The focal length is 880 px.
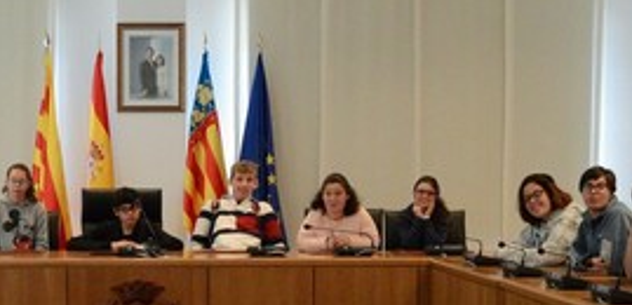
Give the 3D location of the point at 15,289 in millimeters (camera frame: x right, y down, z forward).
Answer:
(-1561, 716, 4410)

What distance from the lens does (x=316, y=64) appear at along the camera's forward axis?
7.34 m

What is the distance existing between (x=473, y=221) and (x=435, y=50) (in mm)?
1435

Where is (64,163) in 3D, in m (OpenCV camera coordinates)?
(-2.03, 0.08, 6.96)

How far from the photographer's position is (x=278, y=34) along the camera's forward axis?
7.27m

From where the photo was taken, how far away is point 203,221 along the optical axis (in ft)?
17.6

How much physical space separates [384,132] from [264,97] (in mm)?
1057

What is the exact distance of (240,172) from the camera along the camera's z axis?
5146 millimetres

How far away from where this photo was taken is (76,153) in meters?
7.00

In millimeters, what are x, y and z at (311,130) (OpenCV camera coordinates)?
(-53, -179, 7331)

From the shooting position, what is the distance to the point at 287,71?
23.9ft

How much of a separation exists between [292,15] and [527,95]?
2036 millimetres

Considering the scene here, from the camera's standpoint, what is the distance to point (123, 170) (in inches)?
276

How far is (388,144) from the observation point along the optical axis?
748 cm

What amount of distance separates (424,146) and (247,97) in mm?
1506

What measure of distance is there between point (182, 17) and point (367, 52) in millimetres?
1540

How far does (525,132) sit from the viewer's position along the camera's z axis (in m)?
7.72

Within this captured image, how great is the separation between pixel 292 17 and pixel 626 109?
2865 millimetres
